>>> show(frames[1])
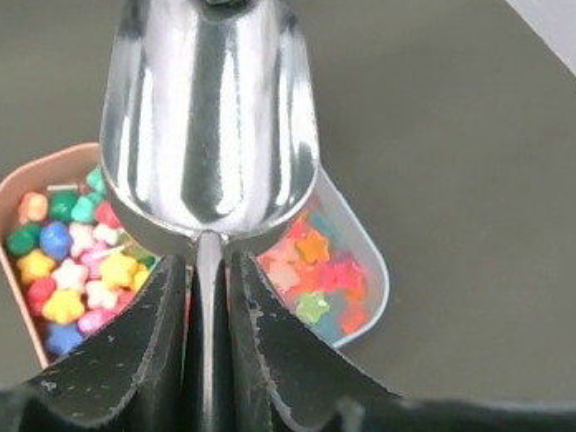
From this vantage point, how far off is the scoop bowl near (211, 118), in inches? 6.9 inches.
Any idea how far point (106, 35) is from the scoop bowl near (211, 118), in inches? 13.9 inches.
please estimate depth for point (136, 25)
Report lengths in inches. 7.4 inches.
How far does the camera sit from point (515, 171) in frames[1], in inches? 19.9 inches.
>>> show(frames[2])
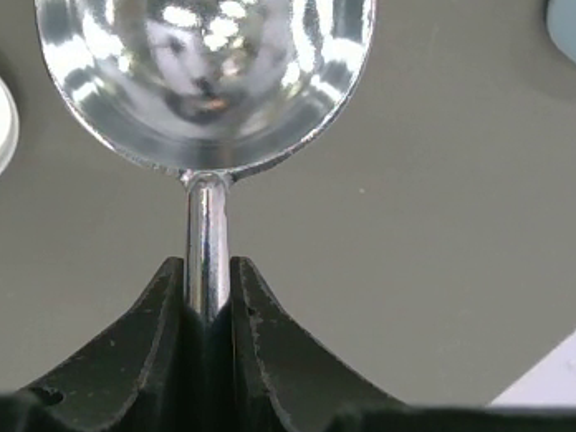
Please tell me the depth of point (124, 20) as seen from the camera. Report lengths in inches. 4.1 inches.
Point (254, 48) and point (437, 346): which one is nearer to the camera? Point (254, 48).
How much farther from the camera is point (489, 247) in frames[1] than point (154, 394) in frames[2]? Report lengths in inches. 15.6 inches.
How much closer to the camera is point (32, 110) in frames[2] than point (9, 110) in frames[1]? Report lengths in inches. 7.3 inches.
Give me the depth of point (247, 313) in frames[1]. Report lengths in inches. 4.4 inches.
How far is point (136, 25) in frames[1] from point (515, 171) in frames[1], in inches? 15.1 inches.
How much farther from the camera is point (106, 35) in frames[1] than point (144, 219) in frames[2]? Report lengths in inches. 6.1 inches.
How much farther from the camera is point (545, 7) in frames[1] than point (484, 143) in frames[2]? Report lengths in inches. 6.5 inches.
